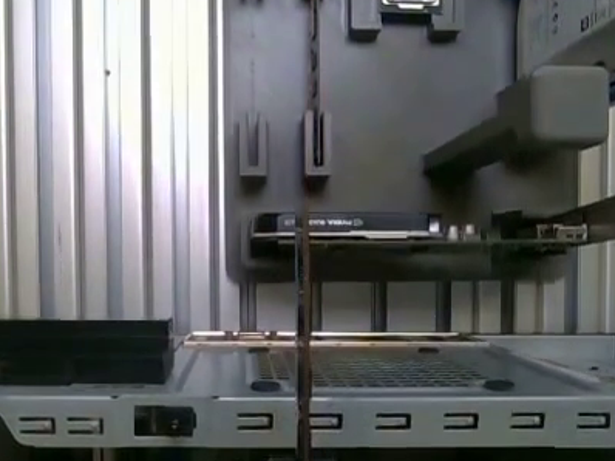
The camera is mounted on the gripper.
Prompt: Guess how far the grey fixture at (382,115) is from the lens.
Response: 0.368 m

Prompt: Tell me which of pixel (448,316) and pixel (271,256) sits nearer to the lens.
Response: pixel (271,256)

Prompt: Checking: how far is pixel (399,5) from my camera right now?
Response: 0.362 m

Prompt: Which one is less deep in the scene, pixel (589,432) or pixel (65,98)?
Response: pixel (589,432)

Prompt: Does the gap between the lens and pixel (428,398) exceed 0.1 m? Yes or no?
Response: yes

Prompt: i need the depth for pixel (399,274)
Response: 0.369 m

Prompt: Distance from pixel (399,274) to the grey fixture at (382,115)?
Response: 0.094 m

